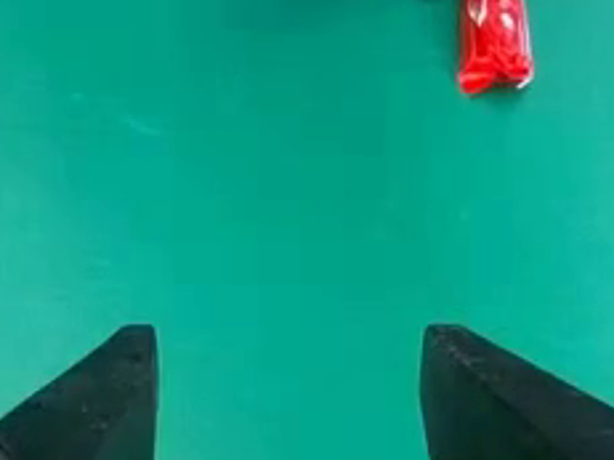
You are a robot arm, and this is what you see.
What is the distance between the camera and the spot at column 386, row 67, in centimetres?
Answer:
39.8
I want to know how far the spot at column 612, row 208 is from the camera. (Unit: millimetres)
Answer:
358
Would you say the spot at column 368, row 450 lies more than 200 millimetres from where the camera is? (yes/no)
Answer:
Yes.
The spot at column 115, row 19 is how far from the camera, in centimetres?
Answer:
40.3
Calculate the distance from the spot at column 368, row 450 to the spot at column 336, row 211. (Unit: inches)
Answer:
3.9
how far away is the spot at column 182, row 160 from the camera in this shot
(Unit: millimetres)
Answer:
352
